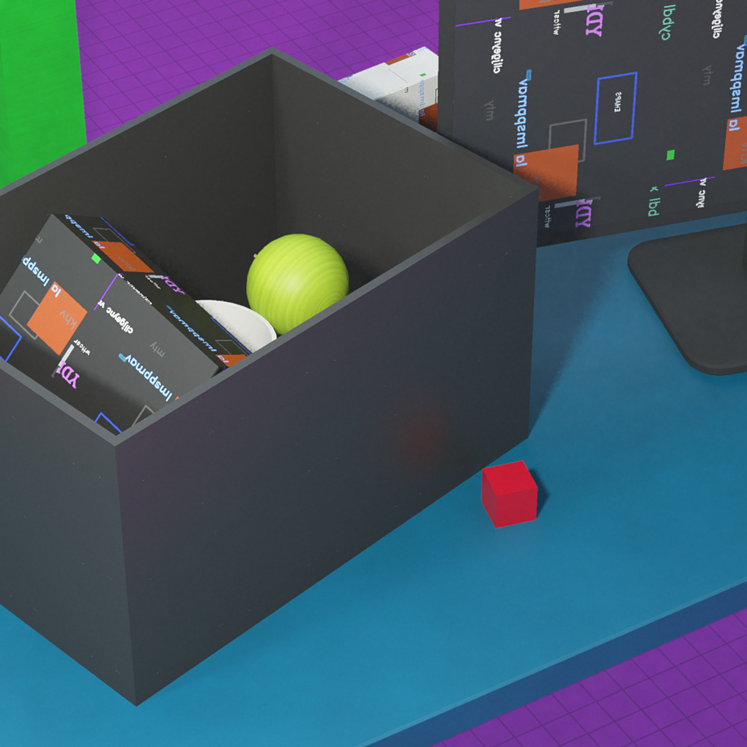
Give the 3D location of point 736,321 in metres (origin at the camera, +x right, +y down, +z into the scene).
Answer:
(0.276, -0.040, 2.032)

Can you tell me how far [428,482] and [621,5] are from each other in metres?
0.36

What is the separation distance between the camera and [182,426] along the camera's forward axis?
1631mm

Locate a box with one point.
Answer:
(107, 325)

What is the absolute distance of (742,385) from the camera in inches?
78.22

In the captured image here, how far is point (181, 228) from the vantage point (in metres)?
1.95

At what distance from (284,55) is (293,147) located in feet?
0.24

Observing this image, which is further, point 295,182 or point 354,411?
point 295,182

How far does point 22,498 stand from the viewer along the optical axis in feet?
5.61

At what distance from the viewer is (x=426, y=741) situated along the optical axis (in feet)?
5.69

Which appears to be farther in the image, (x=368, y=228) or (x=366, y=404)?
(x=368, y=228)

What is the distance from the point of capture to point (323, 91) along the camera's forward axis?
6.284ft

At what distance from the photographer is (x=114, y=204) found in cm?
188.6

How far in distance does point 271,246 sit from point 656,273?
0.41m

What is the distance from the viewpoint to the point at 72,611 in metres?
1.73

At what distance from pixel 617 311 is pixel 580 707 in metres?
1.01

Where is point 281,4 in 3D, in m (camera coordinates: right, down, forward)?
(-0.143, -0.577, 4.169)

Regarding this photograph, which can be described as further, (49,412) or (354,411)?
(354,411)
